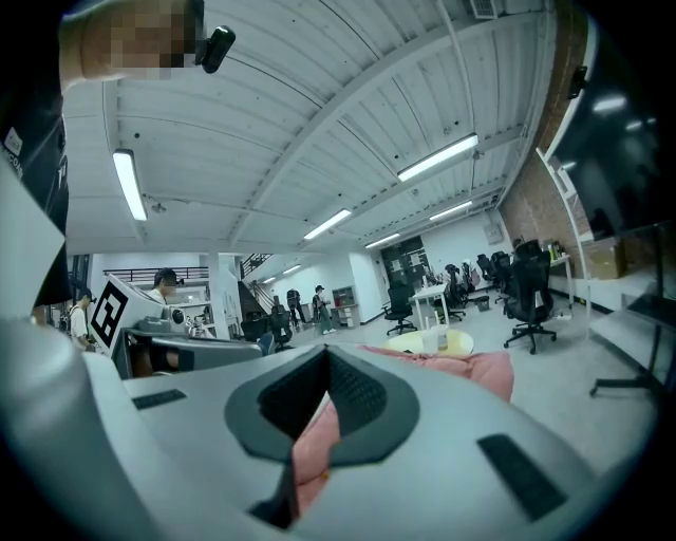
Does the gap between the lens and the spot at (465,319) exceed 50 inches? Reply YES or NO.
YES
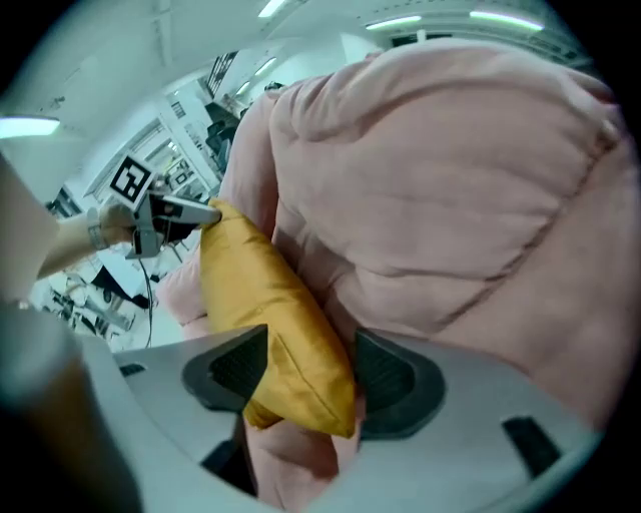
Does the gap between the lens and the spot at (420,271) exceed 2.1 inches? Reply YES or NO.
YES
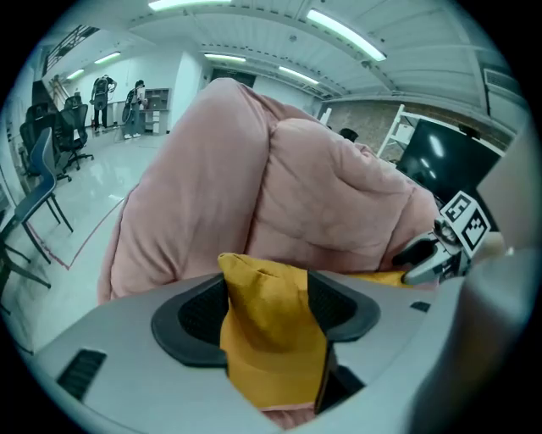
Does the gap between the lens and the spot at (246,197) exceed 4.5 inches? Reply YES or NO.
YES
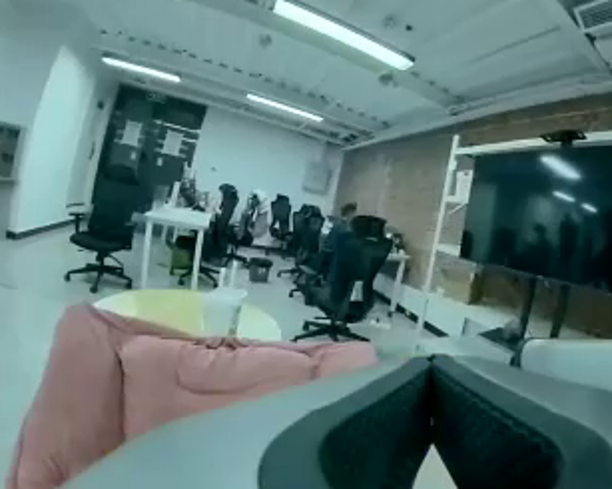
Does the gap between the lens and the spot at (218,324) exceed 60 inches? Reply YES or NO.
NO
